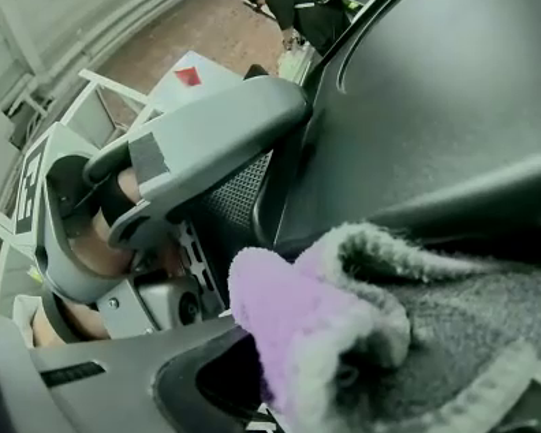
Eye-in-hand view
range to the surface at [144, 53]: 1.7 m
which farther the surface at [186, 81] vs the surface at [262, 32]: The surface at [262, 32]
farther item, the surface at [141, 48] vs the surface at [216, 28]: The surface at [216, 28]
